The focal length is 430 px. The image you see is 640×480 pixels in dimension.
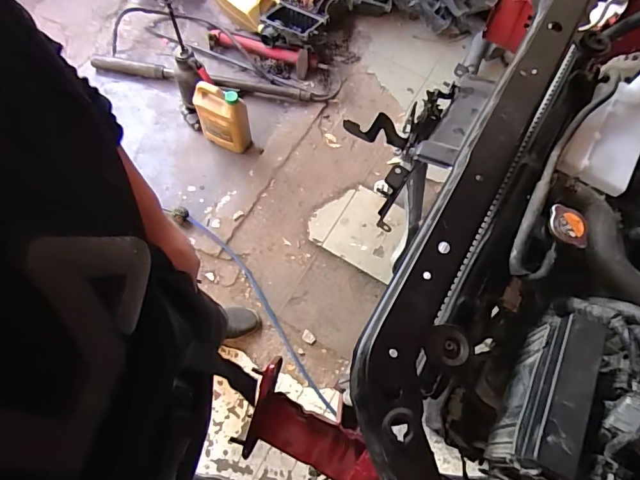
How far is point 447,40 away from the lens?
6.137ft

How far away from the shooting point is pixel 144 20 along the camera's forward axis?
1866mm

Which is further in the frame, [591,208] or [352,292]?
[352,292]

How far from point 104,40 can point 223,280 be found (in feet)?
3.807

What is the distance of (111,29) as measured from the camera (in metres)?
1.824

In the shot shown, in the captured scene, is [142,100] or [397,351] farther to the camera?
[142,100]

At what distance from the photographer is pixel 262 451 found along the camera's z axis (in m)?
1.374

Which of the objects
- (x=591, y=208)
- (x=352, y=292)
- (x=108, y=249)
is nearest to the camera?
(x=108, y=249)

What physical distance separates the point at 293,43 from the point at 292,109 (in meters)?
0.270

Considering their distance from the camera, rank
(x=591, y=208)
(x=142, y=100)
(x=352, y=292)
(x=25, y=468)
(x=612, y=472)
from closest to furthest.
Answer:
1. (x=25, y=468)
2. (x=612, y=472)
3. (x=591, y=208)
4. (x=352, y=292)
5. (x=142, y=100)

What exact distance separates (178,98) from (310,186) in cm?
65.0

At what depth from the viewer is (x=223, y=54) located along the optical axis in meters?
1.809

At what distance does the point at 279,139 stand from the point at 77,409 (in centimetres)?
156.8

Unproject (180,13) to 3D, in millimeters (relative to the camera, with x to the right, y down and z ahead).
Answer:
(-602, -978, 1863)

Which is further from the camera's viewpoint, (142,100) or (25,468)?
(142,100)

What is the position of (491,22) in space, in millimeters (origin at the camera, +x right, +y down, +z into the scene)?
(395, -501, 994)

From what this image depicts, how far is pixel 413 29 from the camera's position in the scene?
1878 millimetres

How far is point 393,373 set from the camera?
1.428 feet

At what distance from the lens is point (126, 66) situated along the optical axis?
69.56 inches

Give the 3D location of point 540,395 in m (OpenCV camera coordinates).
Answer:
(0.218, 0.153, 0.426)

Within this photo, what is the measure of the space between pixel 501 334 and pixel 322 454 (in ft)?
1.440

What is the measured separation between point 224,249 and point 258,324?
29.5 cm

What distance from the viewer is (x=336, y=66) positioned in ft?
6.058
